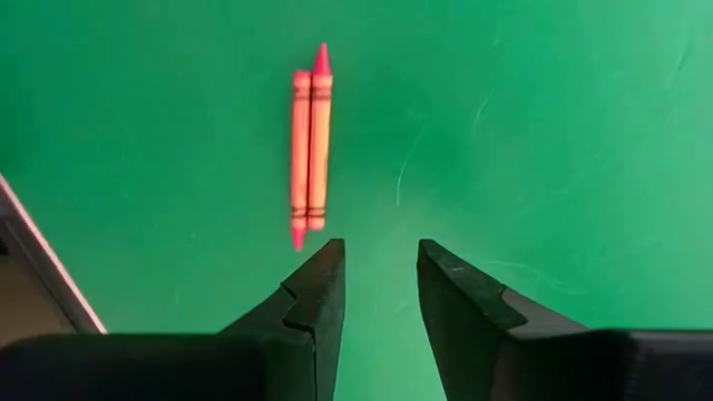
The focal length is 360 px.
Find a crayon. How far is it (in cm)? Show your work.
Position in the image: (323, 79)
Opposite edges: (315, 230), (324, 44)
Size in pixels = sqrt((324 - 315)^2 + (230 - 44)^2) = 186 px
Physical size ≈ 9.2 cm
Distance = focal length * physical size / size in pixels = 360 * 9.2 / 186 = 17.8 cm
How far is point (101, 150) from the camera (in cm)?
19.3
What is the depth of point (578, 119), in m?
0.178
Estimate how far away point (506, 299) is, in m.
0.070
